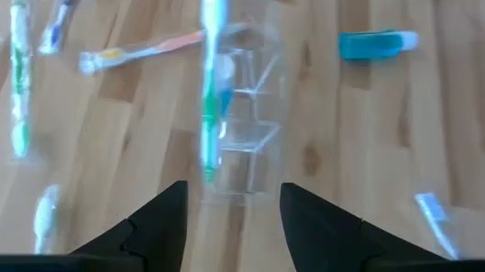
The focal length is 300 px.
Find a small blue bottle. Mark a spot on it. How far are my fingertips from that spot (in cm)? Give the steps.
Where the fingertips would meet: pixel (234, 200), depth ≈ 11.0 cm
Small blue bottle: pixel (380, 45), depth ≈ 34.8 cm
Forward = object depth − fingertip depth = 34.8 − 11.0 = 23.8 cm
Right of the fingertips ≈ 19.5 cm
Down from the fingertips ≈ -14.1 cm
Total distance = √(forward² + right² + down²) = √(23.8² + 19.5² + (-14.1)²) = 33.8 cm
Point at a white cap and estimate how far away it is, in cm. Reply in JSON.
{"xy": [410, 36], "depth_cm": 35.2}
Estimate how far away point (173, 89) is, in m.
0.323
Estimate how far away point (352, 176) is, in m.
0.315
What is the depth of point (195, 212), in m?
0.288
